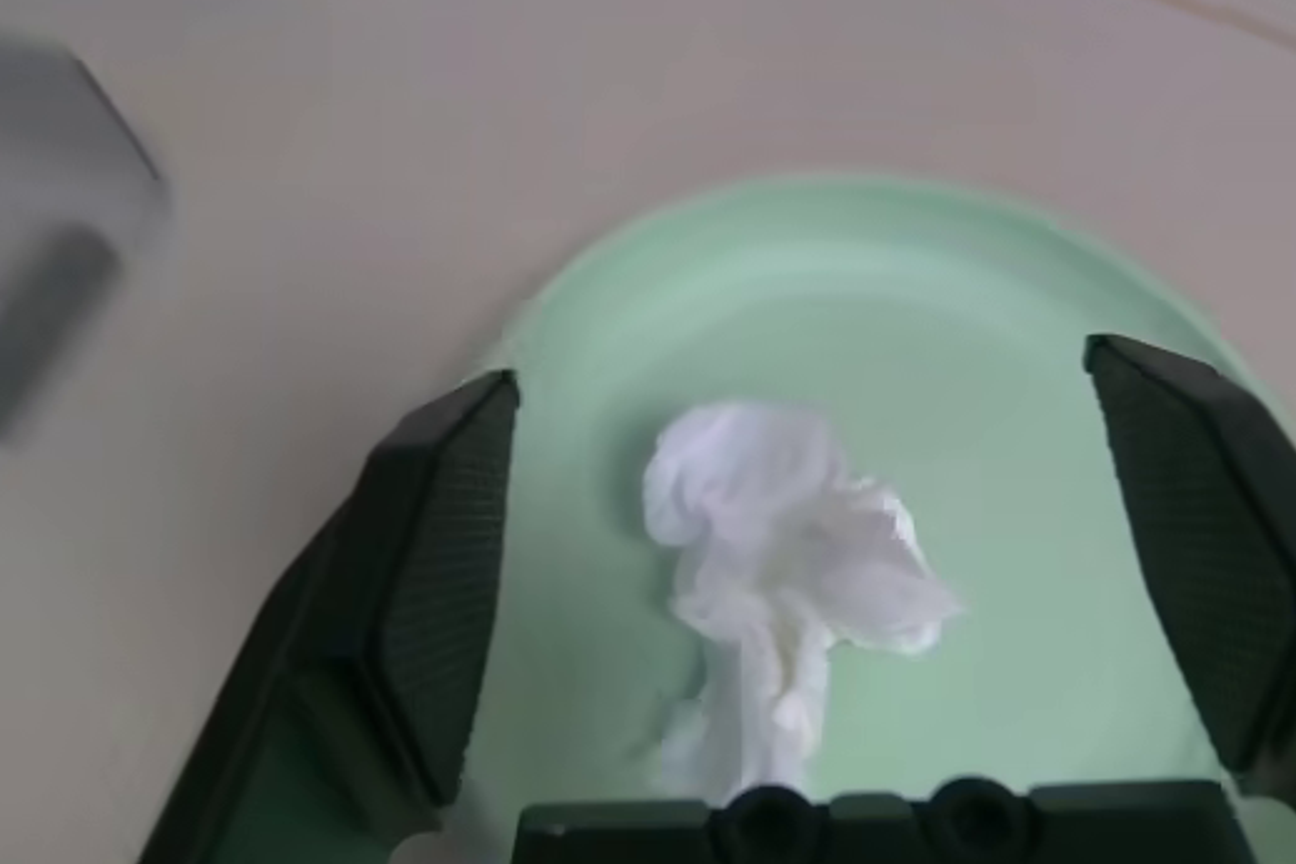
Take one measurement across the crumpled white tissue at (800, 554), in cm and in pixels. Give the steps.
Real size ≈ 7.3 cm
Edges: (789, 405), (815, 752)
Apparent size = √((815 − 789)² + (752 − 405)²) = 348 px
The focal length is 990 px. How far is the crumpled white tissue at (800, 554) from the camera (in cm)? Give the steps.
Distance from the camera = focal length × real size / apparent size = 990 × 7.3 / 348 = 20.8 cm
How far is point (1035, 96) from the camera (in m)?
0.31
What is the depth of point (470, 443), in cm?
10.7
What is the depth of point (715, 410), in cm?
22.2
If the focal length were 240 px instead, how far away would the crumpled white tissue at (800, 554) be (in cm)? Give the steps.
Distance from the camera = focal length × real size / apparent size = 240 × 7.3 / 348 = 5.0 cm
